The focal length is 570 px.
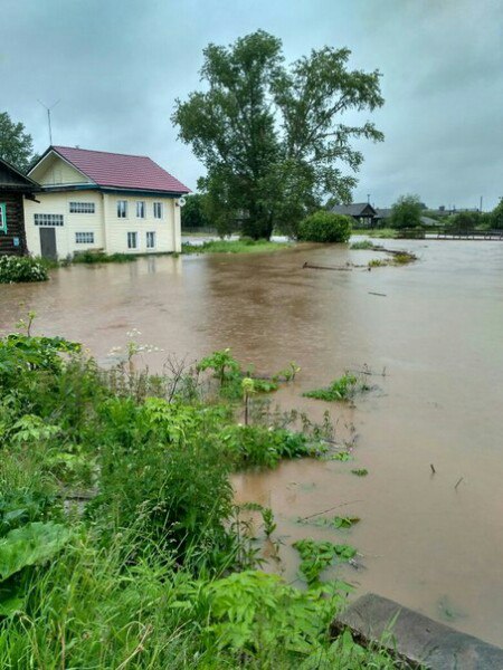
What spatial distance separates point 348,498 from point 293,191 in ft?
130

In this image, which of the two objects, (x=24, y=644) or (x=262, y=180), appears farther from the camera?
(x=262, y=180)

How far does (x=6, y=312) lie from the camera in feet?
47.4

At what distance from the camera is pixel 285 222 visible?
4550 cm

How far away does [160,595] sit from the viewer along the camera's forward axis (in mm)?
2385

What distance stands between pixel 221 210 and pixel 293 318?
33.7 meters

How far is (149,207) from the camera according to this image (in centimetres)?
3447

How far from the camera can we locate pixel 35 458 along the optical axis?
12.4ft

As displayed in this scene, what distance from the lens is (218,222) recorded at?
45.4m

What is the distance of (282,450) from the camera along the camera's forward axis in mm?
5262

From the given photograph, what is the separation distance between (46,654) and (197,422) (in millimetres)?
3268

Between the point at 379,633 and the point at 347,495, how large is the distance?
2039 mm

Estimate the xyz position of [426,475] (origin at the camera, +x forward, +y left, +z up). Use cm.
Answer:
(503, -154, -124)

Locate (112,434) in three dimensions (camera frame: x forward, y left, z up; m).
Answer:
(4.59, 1.12, -0.80)

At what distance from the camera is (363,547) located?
12.8 ft

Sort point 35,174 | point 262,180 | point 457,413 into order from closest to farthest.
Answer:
point 457,413 → point 35,174 → point 262,180

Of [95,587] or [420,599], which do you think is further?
[420,599]

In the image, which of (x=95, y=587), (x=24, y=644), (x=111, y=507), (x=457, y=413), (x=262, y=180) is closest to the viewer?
(x=24, y=644)

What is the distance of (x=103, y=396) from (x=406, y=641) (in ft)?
12.7

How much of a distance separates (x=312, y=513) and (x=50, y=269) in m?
24.8

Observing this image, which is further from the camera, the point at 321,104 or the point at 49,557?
the point at 321,104

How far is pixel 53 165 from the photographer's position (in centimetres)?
3275

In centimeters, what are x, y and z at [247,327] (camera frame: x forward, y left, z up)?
(1198, 8, 15)
